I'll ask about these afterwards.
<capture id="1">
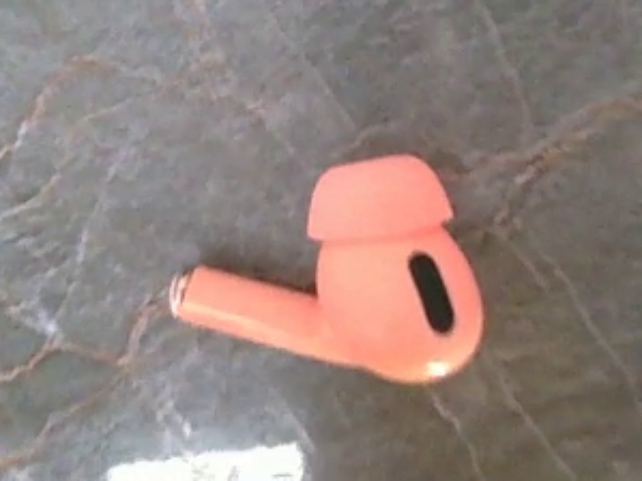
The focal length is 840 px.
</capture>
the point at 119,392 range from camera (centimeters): 10
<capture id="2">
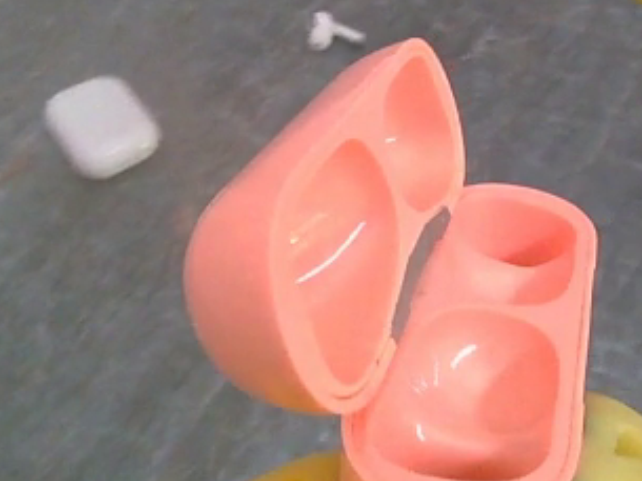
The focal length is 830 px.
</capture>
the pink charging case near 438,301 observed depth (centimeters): 9
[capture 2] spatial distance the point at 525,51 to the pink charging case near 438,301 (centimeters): 42
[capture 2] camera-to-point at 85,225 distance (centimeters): 42
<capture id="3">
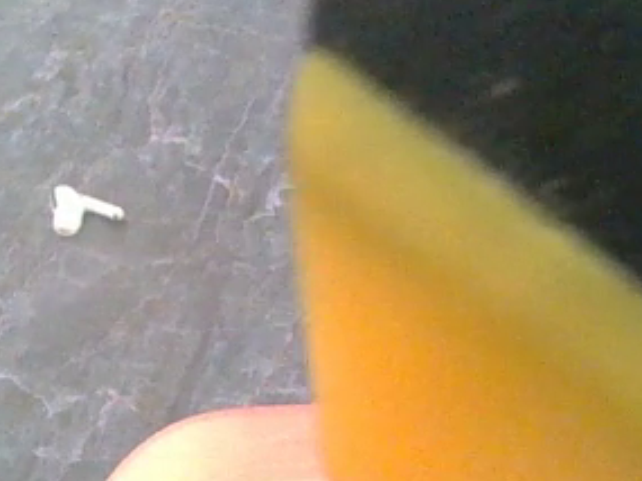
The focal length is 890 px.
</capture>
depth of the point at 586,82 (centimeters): 3
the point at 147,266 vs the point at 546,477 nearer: point at 546,477
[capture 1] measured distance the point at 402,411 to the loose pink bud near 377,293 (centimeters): 2
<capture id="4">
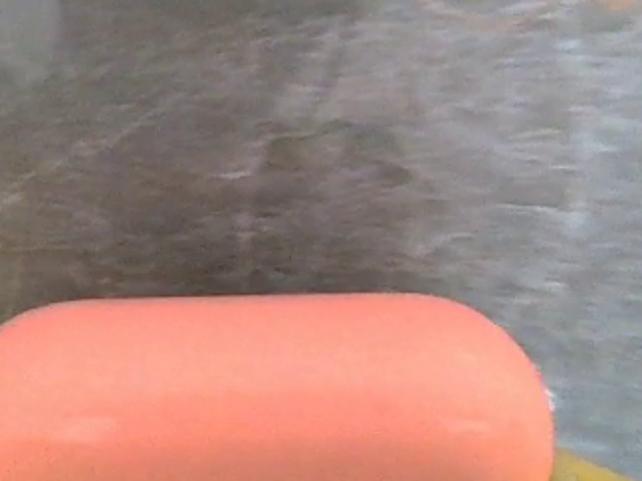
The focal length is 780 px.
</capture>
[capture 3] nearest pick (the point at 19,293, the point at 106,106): point at 19,293
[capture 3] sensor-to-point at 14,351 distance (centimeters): 38
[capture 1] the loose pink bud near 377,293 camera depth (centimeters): 8
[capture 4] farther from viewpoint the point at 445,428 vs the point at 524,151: point at 524,151
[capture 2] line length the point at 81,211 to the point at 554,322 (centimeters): 37
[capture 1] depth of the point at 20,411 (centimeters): 10
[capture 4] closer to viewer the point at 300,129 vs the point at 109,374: point at 109,374
